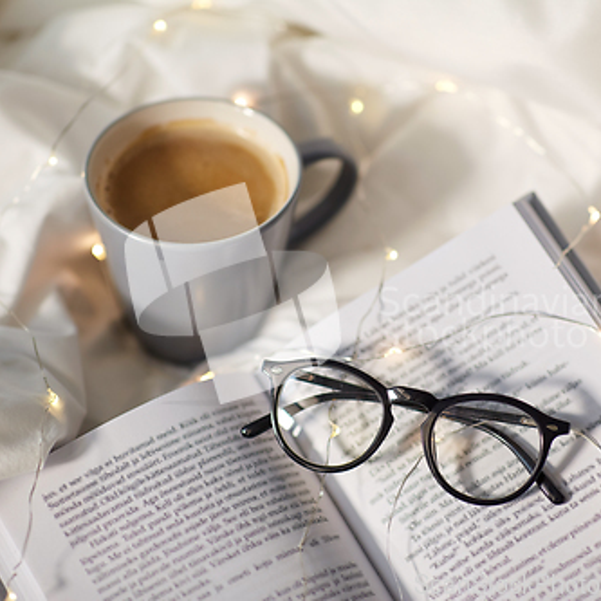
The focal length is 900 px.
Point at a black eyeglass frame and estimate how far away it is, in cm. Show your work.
Position in the image: (428, 426)
Edge pixels: (273, 397), (547, 455)
Apparent size = √((547 − 273)² + (455 − 397)²) = 280 px
Physical size ≈ 12.2 cm
Depth = focal length × physical size / apparent size = 900 × 12.2 / 280 = 39.2 cm
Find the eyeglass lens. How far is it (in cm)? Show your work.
Position in the image: (486, 448)
Edge pixels: (430, 437), (538, 459)
Apparent size = √((538 − 430)² + (459 − 437)²) = 110 px
Physical size ≈ 4.8 cm
Depth = focal length × physical size / apparent size = 900 × 4.8 / 110 = 39.3 cm
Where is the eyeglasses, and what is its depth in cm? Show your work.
Position in the image: (450, 430)
Edge pixels: (273, 401), (547, 455)
Apparent size = √((547 − 273)² + (455 − 401)²) = 279 px
Physical size ≈ 12.2 cm
Depth = focal length × physical size / apparent size = 900 × 12.2 / 279 = 39.4 cm
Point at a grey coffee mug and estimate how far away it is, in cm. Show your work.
Position in the image: (219, 269)
Edge pixels: (147, 345), (273, 121)
Apparent size = √((273 − 147)² + (345 − 121)²) = 257 px
Physical size ≈ 11.5 cm
Depth = focal length × physical size / apparent size = 900 × 11.5 / 257 = 40.3 cm
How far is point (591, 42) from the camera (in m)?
0.432
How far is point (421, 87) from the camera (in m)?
0.492
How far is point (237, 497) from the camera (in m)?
0.375
